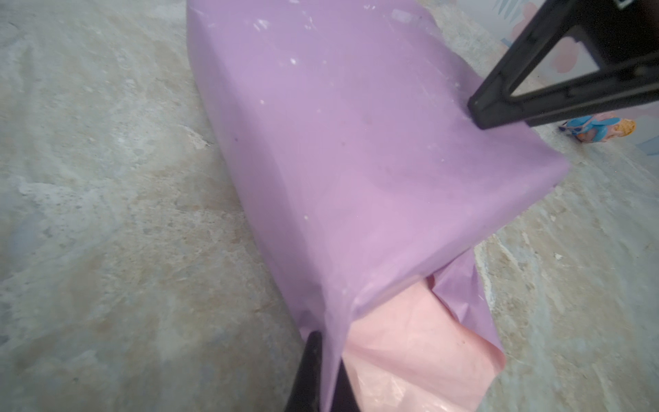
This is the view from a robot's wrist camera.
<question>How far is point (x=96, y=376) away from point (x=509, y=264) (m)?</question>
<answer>0.247</answer>
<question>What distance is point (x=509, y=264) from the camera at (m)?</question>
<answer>0.175</answer>
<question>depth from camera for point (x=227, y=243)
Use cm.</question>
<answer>12.7</answer>
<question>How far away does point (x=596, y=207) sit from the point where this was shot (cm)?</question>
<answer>24.9</answer>
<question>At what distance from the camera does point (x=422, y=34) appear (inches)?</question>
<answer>5.4</answer>
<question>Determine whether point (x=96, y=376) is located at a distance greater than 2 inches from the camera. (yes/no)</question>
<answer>yes</answer>
